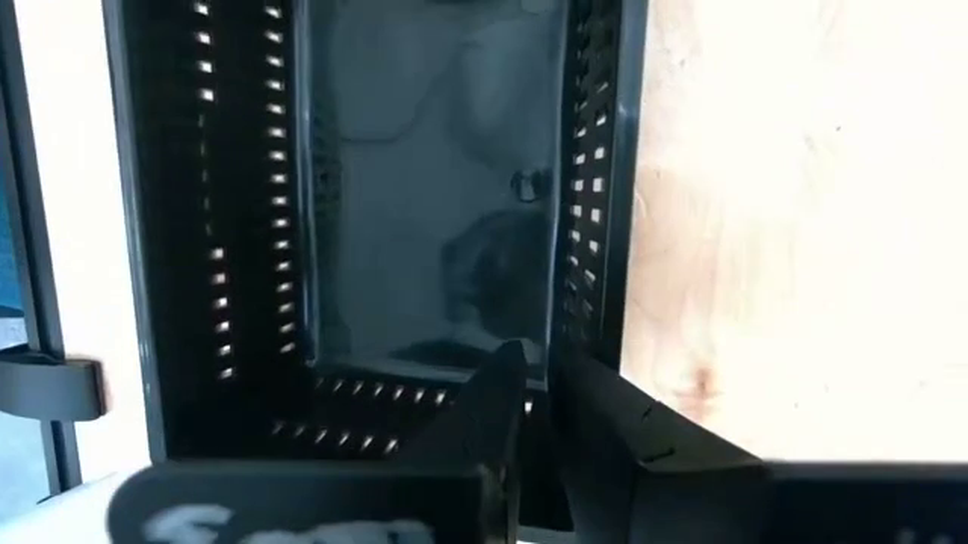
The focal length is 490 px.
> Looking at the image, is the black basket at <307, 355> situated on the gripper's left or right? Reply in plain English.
To line up with the black basket at <307, 355>, the gripper must shift left.
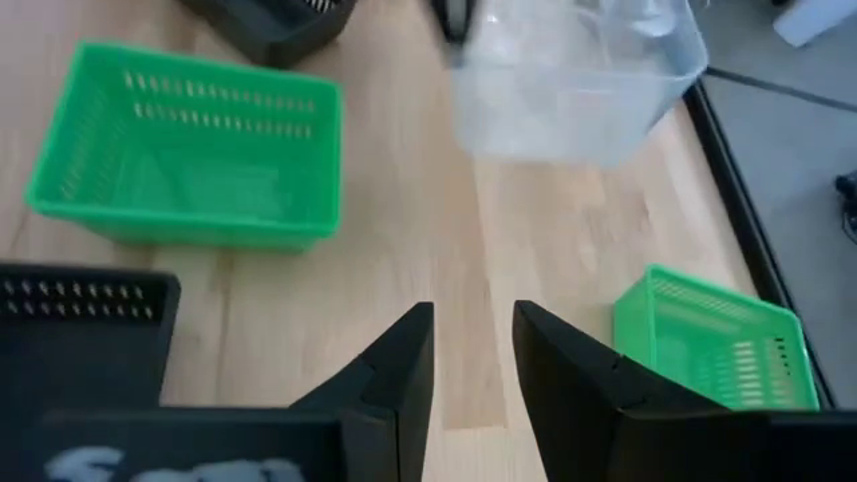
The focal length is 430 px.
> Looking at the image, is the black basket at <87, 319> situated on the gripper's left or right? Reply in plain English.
To line up with the black basket at <87, 319>, the gripper must shift left.
